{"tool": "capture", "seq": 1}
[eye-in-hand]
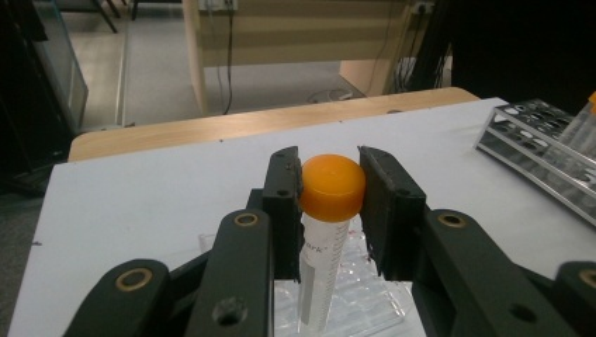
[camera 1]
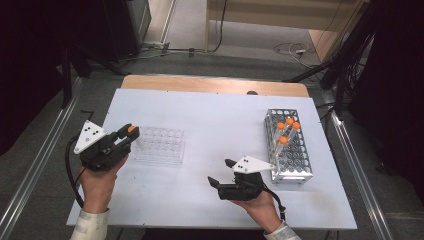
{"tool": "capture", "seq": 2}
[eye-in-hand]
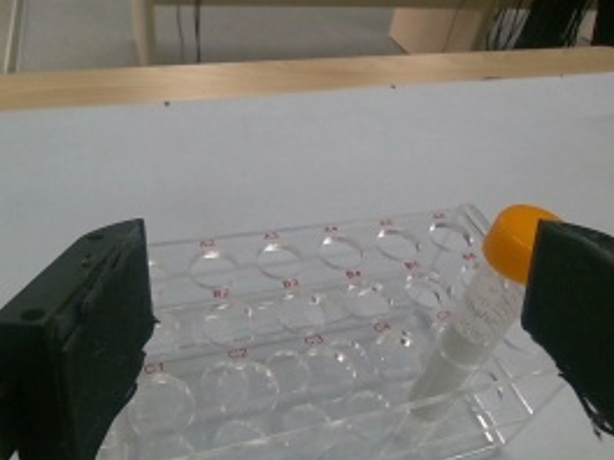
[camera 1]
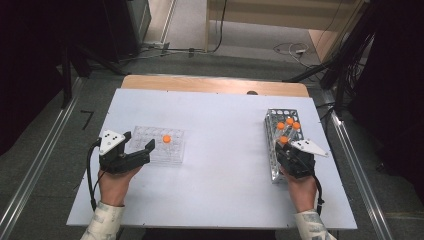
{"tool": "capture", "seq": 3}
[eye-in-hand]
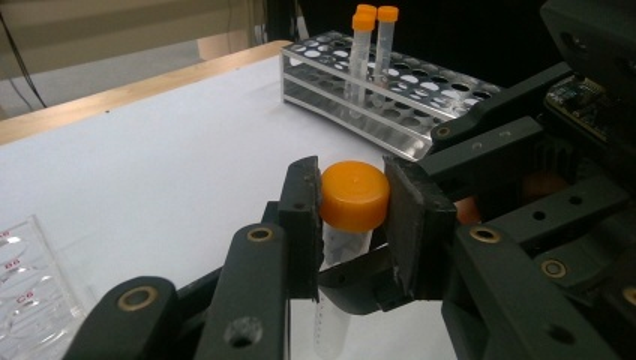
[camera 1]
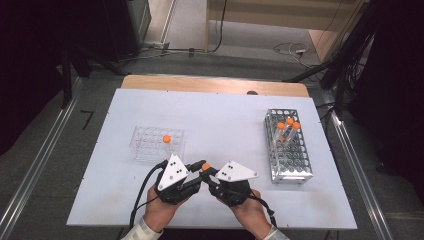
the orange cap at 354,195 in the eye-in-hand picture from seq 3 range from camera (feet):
0.3
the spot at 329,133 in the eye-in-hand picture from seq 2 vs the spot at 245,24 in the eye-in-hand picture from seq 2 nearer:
spot at 329,133 in the eye-in-hand picture from seq 2
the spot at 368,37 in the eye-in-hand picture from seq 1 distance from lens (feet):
5.5
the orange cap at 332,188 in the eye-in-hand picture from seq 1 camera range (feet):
0.3
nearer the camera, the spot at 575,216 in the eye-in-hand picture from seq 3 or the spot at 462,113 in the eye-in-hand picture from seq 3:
spot at 575,216 in the eye-in-hand picture from seq 3
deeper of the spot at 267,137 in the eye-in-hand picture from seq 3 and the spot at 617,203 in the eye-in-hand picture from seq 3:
spot at 267,137 in the eye-in-hand picture from seq 3
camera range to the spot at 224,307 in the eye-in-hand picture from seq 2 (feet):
0.5
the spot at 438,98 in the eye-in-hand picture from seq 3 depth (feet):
1.0
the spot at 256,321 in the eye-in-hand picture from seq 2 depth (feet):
0.5
